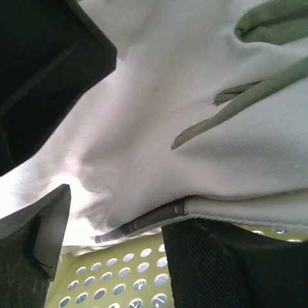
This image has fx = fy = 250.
The side offset from the fingertips to the perforated basket @ (124, 276) works out to 0.7 centimetres to the right.
